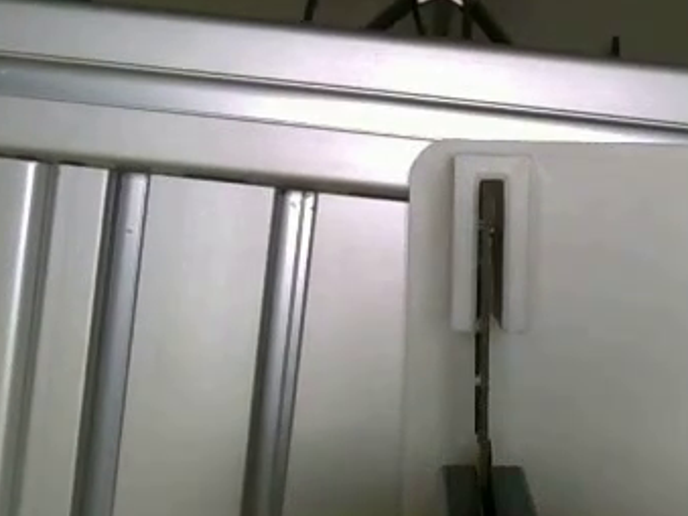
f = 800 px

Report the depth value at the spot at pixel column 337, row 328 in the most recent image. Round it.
7 in

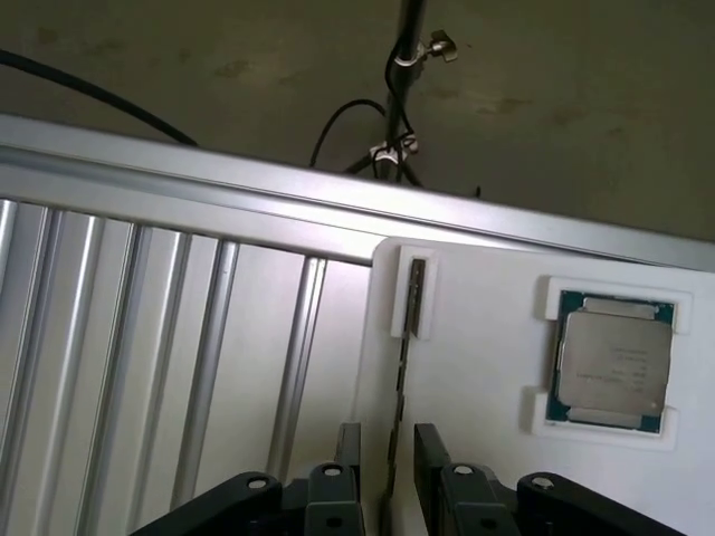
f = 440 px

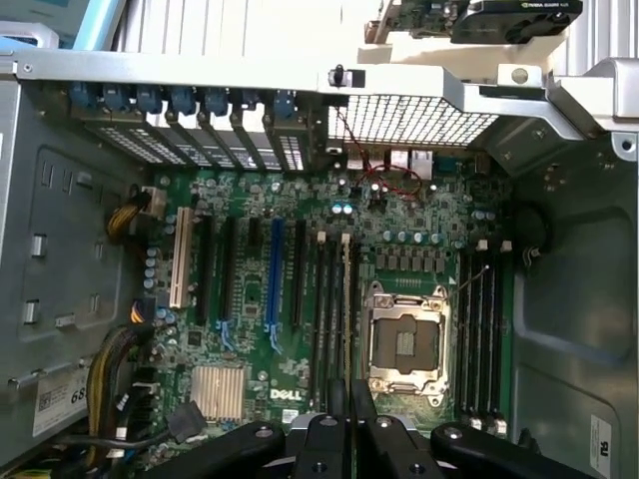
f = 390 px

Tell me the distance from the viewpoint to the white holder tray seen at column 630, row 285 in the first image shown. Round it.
7 in

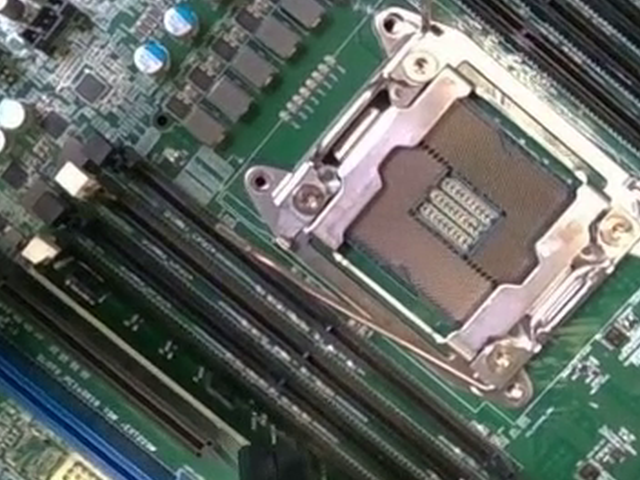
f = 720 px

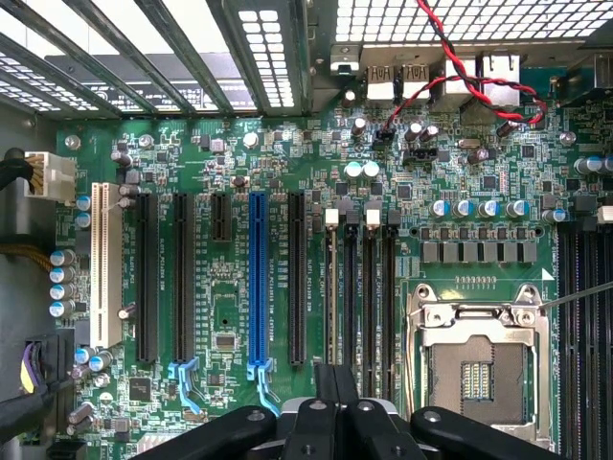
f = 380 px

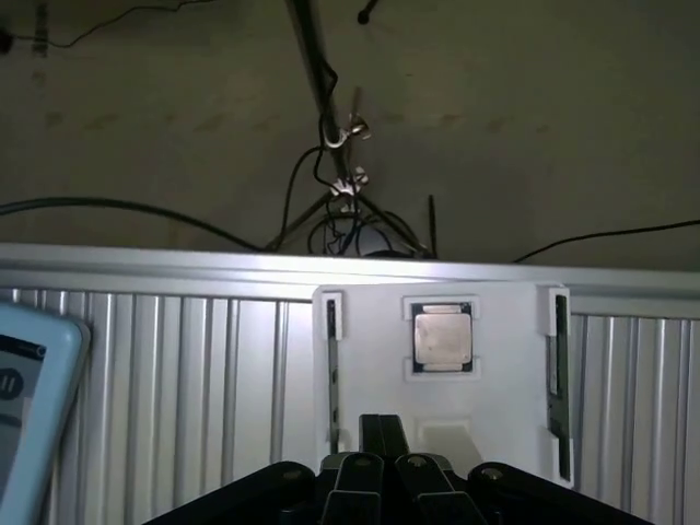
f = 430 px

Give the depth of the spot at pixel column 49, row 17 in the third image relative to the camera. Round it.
14 in

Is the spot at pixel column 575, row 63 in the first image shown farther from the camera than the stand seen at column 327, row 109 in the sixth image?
no

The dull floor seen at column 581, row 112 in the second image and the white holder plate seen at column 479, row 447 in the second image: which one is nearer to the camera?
the white holder plate

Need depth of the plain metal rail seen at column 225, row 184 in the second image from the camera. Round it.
8 in

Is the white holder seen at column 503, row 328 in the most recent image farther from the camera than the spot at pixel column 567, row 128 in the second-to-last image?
yes

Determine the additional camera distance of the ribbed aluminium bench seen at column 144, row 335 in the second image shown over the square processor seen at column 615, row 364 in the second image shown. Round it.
1 in

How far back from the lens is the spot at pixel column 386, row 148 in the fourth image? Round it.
8 in

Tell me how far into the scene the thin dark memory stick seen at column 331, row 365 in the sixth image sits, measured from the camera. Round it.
13 in

